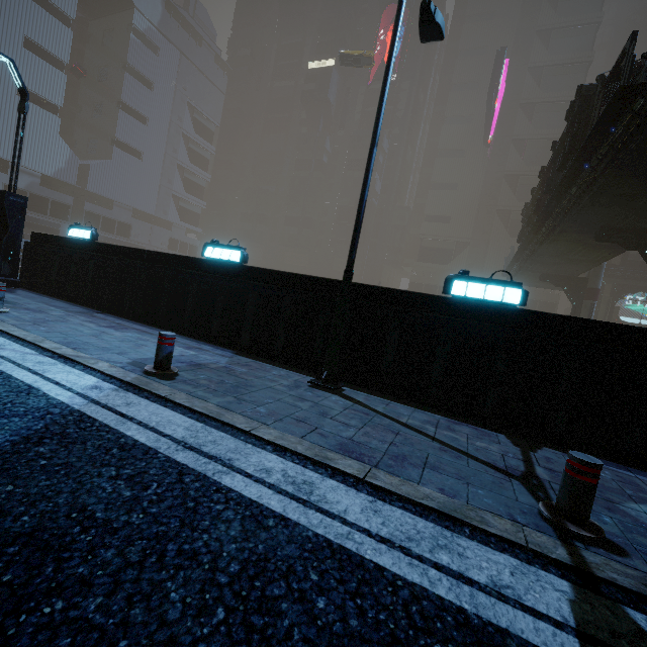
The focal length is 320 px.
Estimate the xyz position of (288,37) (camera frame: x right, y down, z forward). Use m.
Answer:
(-7.98, -65.38, 74.06)

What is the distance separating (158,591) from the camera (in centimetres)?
149

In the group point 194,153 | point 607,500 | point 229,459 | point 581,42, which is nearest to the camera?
point 229,459

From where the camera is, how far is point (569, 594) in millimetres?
1974

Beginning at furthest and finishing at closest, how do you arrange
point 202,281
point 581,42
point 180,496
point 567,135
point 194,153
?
point 194,153
point 581,42
point 567,135
point 202,281
point 180,496

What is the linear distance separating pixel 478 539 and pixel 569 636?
710 millimetres

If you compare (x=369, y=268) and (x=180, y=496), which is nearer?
(x=180, y=496)

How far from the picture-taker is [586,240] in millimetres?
18922

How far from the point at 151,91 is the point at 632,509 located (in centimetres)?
7581

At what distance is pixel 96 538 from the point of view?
171cm

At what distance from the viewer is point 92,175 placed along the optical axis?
51000 mm

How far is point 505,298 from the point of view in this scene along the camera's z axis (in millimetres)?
5371

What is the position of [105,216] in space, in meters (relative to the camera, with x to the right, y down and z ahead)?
(-36.39, -17.81, 54.03)

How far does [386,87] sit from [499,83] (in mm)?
54763

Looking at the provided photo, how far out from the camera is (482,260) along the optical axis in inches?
2232

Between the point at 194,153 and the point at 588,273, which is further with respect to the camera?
the point at 194,153

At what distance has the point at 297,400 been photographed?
470 centimetres

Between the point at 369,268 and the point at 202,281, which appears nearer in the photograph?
the point at 202,281

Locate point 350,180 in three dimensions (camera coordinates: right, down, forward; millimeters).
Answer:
(5230, -27927, 63156)

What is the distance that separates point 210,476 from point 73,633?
1.20 metres

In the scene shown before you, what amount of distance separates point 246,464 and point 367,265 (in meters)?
64.2

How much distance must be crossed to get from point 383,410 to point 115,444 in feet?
11.7

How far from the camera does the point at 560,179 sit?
14594mm
